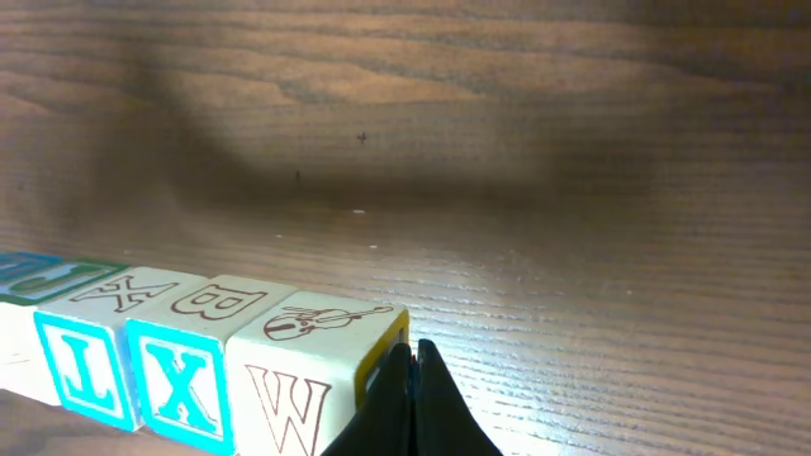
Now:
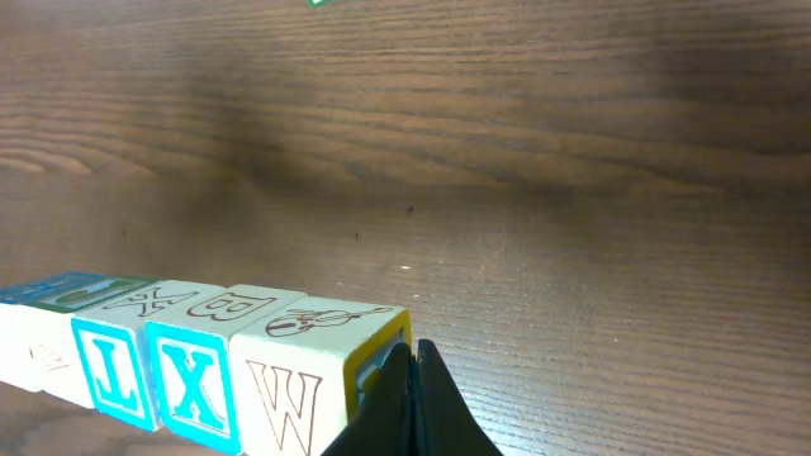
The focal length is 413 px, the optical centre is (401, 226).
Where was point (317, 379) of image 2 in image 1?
moved
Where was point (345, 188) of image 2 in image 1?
[280, 114]
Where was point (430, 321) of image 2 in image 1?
[391, 277]
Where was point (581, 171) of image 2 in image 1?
[583, 73]
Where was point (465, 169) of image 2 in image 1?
[431, 79]
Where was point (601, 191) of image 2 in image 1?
[610, 99]
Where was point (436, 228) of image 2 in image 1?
[396, 160]
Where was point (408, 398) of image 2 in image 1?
on the gripper
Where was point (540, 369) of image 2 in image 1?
[531, 332]
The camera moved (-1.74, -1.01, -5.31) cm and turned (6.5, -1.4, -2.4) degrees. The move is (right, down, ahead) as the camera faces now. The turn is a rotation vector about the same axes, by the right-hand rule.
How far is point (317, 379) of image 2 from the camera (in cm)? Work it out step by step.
In image 1: it moved, so can't triangulate
Depth by eye ≈ 8.3 cm
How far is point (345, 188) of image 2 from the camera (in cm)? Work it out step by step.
In image 1: (280, 114)
Lens distortion: small
Without the rotation = (280, 114) rotated by (-6.5, 1.4, 2.4) degrees = (297, 159)
Disparity in x = 297 - 345 = -48 px
Pixels from centre = 297 - 401 = -104 px
Depth = (focal length · move right - pixels from centre · move ahead) / disparity = (413 · (-1.74) - (-104) · (-5.31)) / (-48) = (-718.62 - 552.24) / (-48) = -1270.86 / (-48) = 26.5 cm
